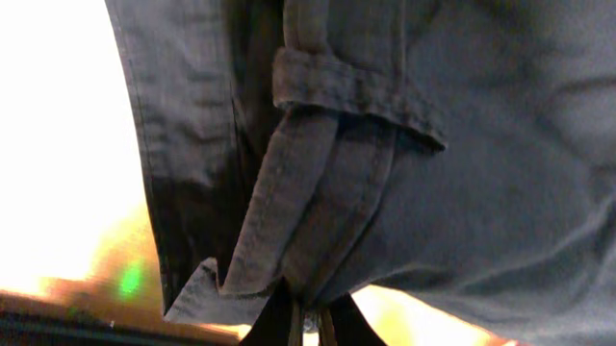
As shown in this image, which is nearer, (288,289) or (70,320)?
(288,289)

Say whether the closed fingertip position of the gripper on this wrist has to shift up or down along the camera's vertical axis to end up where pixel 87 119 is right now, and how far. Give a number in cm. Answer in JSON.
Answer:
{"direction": "up", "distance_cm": 5.7}

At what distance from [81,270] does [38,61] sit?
0.13 meters

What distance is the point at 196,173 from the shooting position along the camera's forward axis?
0.540ft

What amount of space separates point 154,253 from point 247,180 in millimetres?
83

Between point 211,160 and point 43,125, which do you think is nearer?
point 43,125

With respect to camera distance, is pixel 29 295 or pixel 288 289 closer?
pixel 288 289

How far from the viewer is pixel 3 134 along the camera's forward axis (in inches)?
5.00

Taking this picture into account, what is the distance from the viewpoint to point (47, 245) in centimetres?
16.8

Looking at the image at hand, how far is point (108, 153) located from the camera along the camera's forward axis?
0.474 ft

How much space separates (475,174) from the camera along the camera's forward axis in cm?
17.7

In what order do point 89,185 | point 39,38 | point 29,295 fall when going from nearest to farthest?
point 39,38
point 89,185
point 29,295

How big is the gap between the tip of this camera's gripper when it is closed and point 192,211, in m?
0.10

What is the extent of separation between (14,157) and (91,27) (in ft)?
0.23

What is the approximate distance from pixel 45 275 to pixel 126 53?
5.78 inches

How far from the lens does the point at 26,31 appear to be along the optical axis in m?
0.11

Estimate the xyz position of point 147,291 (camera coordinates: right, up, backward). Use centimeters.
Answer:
(-11.2, -8.1, -21.3)

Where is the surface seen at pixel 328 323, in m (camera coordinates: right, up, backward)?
(0.004, -0.031, -0.064)

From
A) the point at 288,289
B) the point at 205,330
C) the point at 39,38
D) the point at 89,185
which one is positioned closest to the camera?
the point at 288,289

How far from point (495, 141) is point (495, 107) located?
2.0 centimetres

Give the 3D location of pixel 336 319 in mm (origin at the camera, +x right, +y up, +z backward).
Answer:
(5, -30, -64)

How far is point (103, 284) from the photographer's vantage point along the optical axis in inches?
7.81

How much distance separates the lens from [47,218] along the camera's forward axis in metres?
0.16

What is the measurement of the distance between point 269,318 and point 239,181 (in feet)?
0.36

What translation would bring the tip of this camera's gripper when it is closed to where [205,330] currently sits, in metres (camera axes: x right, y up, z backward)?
(-0.088, -0.098, -0.166)

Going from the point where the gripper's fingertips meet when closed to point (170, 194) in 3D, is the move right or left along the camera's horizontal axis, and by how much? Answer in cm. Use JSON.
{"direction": "left", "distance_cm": 7.4}

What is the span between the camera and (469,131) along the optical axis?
0.568ft
